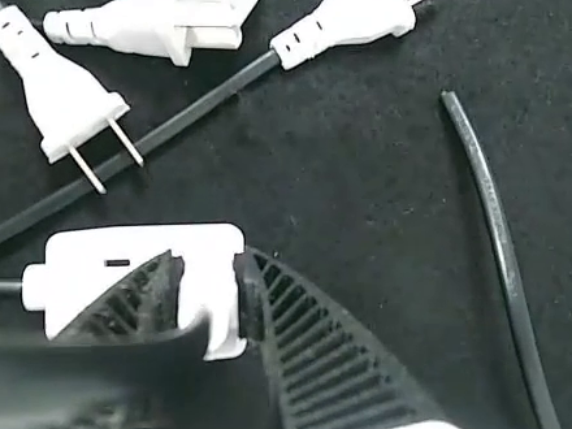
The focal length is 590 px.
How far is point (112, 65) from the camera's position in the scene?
0.164 metres

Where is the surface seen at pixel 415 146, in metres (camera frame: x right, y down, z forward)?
(0.038, -0.020, 0.174)

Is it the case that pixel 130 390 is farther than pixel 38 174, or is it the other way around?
pixel 38 174

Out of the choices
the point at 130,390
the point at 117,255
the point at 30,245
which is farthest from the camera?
the point at 30,245

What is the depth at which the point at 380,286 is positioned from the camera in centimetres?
17.0

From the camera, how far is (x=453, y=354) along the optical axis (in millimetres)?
172

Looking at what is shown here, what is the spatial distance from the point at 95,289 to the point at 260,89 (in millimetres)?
73

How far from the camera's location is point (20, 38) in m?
0.151

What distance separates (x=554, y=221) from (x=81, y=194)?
136 millimetres

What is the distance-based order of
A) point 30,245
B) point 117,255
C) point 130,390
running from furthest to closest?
point 30,245, point 117,255, point 130,390

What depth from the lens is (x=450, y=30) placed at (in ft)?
0.583

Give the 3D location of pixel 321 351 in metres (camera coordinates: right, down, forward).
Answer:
(0.006, 0.023, 0.102)

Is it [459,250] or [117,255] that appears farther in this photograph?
[459,250]

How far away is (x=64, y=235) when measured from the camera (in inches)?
5.50

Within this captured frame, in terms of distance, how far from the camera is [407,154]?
6.84 inches

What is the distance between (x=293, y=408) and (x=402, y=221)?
0.092 meters

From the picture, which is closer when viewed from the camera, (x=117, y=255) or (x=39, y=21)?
(x=117, y=255)

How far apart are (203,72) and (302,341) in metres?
0.093

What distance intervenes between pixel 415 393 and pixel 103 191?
0.101m

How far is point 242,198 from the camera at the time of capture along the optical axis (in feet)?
0.548

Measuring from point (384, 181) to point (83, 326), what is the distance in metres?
0.100

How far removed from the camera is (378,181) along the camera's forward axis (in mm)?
172

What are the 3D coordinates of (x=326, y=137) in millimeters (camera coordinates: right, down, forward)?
(12, -22, 171)
